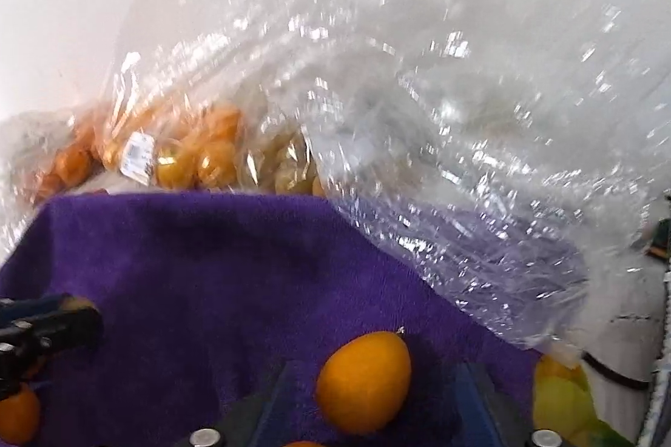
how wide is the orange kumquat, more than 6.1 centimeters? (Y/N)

N

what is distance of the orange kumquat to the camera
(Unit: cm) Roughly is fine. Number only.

12

